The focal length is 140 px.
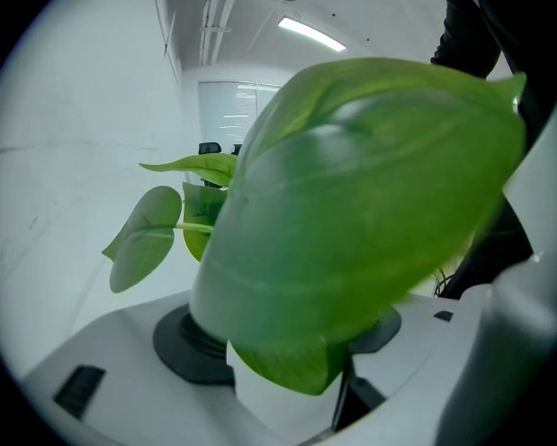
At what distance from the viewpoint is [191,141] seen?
170.5 centimetres

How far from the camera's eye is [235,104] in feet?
5.793

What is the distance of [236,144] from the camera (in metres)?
2.034

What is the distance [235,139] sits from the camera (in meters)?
2.042
